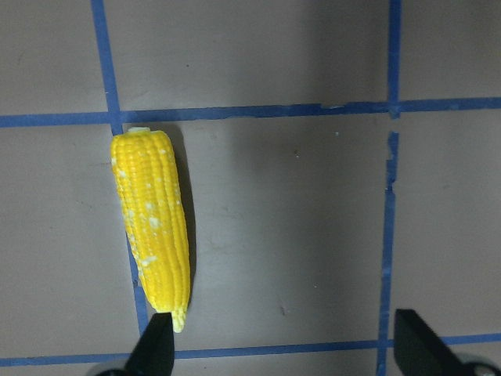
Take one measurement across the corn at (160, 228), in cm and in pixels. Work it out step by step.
Physical size ~ 4.6 cm
Edge pixels: (128, 235), (184, 224)
Apparent size = sqrt((184 - 128)**2 + (235 - 224)**2) = 57 px
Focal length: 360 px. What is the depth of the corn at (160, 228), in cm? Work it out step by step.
Depth = focal length * physical size / apparent size = 360 * 4.6 / 57 = 29.1 cm
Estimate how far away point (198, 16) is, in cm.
29.0
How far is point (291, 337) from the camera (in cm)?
37.2
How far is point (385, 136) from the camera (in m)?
0.320
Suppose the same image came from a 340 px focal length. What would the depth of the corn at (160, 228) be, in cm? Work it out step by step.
Depth = focal length * physical size / apparent size = 340 * 4.6 / 57 = 27.4 cm
